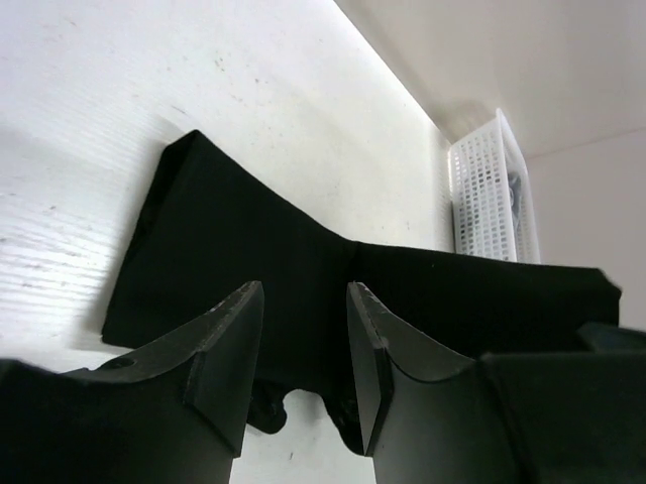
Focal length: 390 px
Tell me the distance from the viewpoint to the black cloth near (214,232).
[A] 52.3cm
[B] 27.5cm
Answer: [B]
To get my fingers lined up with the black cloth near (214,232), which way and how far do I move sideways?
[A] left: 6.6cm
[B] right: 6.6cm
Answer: [A]
